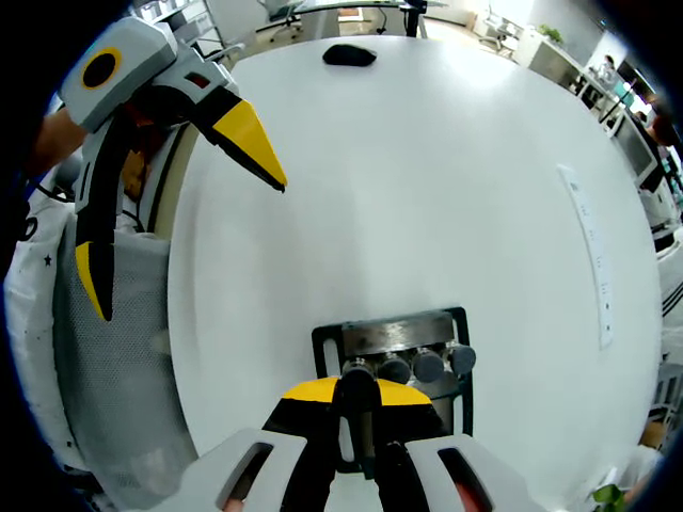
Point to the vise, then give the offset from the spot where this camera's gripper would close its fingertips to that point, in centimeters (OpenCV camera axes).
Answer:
[332,339], offset (-2.1, -0.5, 6.2)

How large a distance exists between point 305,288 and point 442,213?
151 mm

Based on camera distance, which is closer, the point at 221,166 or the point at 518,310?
the point at 518,310

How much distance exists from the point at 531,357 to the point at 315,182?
0.301 meters

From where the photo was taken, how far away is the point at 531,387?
16.9 centimetres

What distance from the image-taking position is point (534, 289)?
19.0 centimetres

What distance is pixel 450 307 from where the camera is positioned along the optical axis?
0.619ft

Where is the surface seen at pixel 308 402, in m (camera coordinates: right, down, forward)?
(-0.017, 0.051, 0.078)

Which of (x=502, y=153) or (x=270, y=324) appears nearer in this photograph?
(x=270, y=324)

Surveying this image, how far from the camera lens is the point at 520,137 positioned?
9.17 inches

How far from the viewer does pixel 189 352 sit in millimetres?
190

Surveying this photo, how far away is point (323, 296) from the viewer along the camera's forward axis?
19.8 centimetres

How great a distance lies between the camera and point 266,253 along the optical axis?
207mm

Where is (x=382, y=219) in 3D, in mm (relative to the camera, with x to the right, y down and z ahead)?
(29, -52, 210)

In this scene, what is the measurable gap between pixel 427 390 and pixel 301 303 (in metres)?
0.127

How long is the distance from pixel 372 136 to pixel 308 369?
259 mm

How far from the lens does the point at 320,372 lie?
0.181 m

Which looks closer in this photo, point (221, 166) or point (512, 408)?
point (512, 408)

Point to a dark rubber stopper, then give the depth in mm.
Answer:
(358,380), 103 mm
